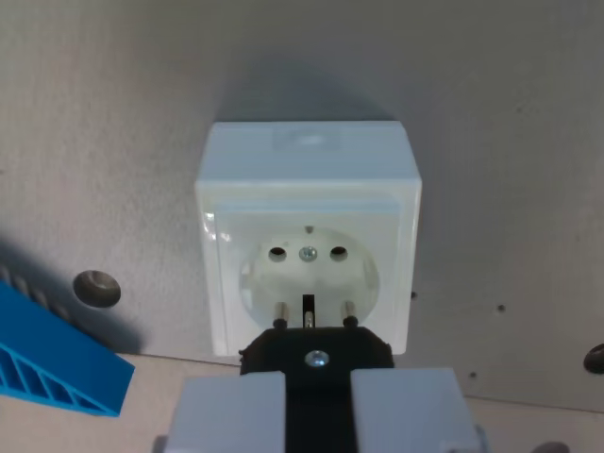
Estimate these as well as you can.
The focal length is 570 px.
1. How far is point column 174, row 226 from me, looking through this camera, in inches? Use a full sentence.
From the lens, point column 174, row 226 is about 8.4 inches away.
2. In three-dimensional space, how far apart are point column 174, row 226 and point column 388, row 257, in inches? Use a full sentence.
Measured in 3D, the distance from point column 174, row 226 to point column 388, row 257 is 3.5 inches.
3. Would point column 388, row 257 be farther from the viewpoint than point column 426, row 237?
No
4. Of point column 419, row 146 and point column 381, row 172, which is a longer way from the camera? Use a full sentence.
Of point column 419, row 146 and point column 381, row 172, the one sitting further away is point column 419, row 146.
5. Give me the depth of point column 58, row 423. Use inches. Use a full sentence.
Relative to the camera, point column 58, row 423 sits at a depth of 10.5 inches.
6. Depth to point column 515, row 196, please. Use inches. Use a full sentence.
Point column 515, row 196 has a depth from the camera of 8.0 inches.
